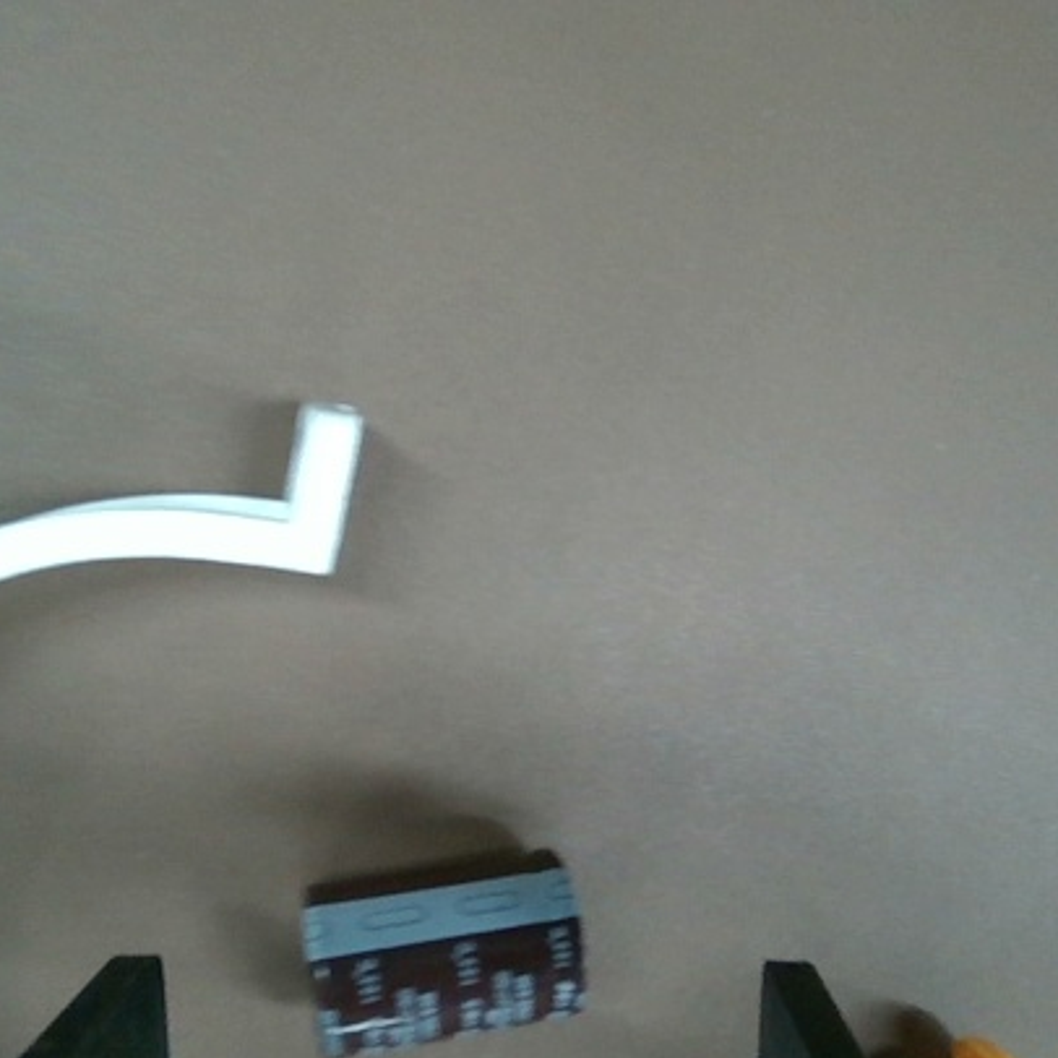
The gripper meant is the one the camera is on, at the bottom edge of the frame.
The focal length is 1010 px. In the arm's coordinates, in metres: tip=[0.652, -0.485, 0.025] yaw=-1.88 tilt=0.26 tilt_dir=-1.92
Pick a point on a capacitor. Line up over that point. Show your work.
Capacitor: at (444, 955)
Going straight down, the gripper lands at: (453, 996)
Error right in the image ~ -0.001 m
Error up in the image ~ 0.008 m
Image right, in the arm's axes = (cos(yaw), sin(yaw)) = (cos(-1.88), sin(-1.88)) = (-0.304, -0.953)
Image up, in the arm's axes = (-sin(yaw), cos(yaw)) = (0.953, -0.304)
Move = error right * image right + error up * image up = -0.001 * (-0.304, -0.953) + 0.008 * (0.953, -0.304) = (0.008, -0.001) m
Goal = tip + move = (0.652, -0.485) + (0.008, -0.001) = (0.660, -0.486) m
Distance to move = sqrt(0.008**2 + (-0.001)**2) = 0.008 m
Lined up already (within 0.02 m)? 0.008 < 0.02, so yes
